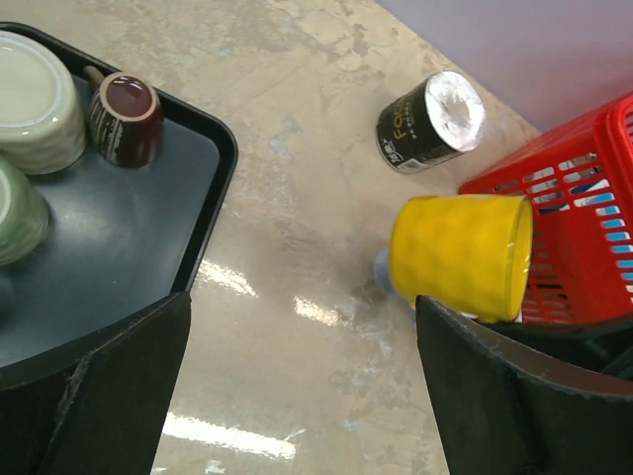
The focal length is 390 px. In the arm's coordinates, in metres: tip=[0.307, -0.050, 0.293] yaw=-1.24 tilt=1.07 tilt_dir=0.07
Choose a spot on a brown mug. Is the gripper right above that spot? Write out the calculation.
Brown mug: pixel (126, 116)
Where the gripper would land: (193, 303)
Error right in the picture ~ -0.073 m
Error up in the picture ~ 0.147 m
Picture right, in the arm's axes = (cos(yaw), sin(yaw)) = (cos(-1.24), sin(-1.24)) = (0.325, -0.946)
Picture up, in the arm's axes = (-sin(yaw), cos(yaw)) = (0.946, 0.325)
Move = error right * picture right + error up * picture up = -0.073 * (0.325, -0.946) + 0.147 * (0.946, 0.325) = (0.115, 0.117) m
Target = tip + move = (0.307, -0.050) + (0.115, 0.117) = (0.422, 0.067) m
Length of the move = sqrt(0.115**2 + 0.117**2) = 0.164 m
Lined up (within 0.02 m)? 0.164 >= 0.02, so no
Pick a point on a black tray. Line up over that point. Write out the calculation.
Black tray: pixel (124, 246)
Where the gripper would land: (193, 303)
Error right in the picture ~ -0.068 m
Error up in the picture ~ 0.054 m
Picture right, in the arm's axes = (cos(yaw), sin(yaw)) = (cos(-1.24), sin(-1.24)) = (0.325, -0.946)
Picture up, in the arm's axes = (-sin(yaw), cos(yaw)) = (0.946, 0.325)
Move = error right * picture right + error up * picture up = -0.068 * (0.325, -0.946) + 0.054 * (0.946, 0.325) = (0.029, 0.082) m
Target = tip + move = (0.307, -0.050) + (0.029, 0.082) = (0.336, 0.032) m
Length of the move = sqrt(0.029**2 + 0.082**2) = 0.087 m
Lined up already (within 0.02 m)? 0.087 >= 0.02, so no
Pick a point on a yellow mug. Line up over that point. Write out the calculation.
Yellow mug: pixel (460, 249)
Where the gripper would land: (193, 303)
Error right in the picture ~ 0.127 m
Error up in the picture ~ 0.036 m
Picture right, in the arm's axes = (cos(yaw), sin(yaw)) = (cos(-1.24), sin(-1.24)) = (0.325, -0.946)
Picture up, in the arm's axes = (-sin(yaw), cos(yaw)) = (0.946, 0.325)
Move = error right * picture right + error up * picture up = 0.127 * (0.325, -0.946) + 0.036 * (0.946, 0.325) = (0.075, -0.108) m
Target = tip + move = (0.307, -0.050) + (0.075, -0.108) = (0.382, -0.158) m
Length of the move = sqrt(0.075**2 + (-0.108)**2) = 0.131 m
Lined up already (within 0.02 m)? 0.131 >= 0.02, so no
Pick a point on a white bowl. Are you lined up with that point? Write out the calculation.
White bowl: pixel (43, 128)
Where the gripper would land: (193, 303)
Error right in the picture ~ -0.127 m
Error up in the picture ~ 0.127 m
Picture right, in the arm's axes = (cos(yaw), sin(yaw)) = (cos(-1.24), sin(-1.24)) = (0.325, -0.946)
Picture up, in the arm's axes = (-sin(yaw), cos(yaw)) = (0.946, 0.325)
Move = error right * picture right + error up * picture up = -0.127 * (0.325, -0.946) + 0.127 * (0.946, 0.325) = (0.079, 0.161) m
Target = tip + move = (0.307, -0.050) + (0.079, 0.161) = (0.386, 0.111) m
Length of the move = sqrt(0.079**2 + 0.161**2) = 0.179 m
Lined up (within 0.02 m)? 0.179 >= 0.02, so no
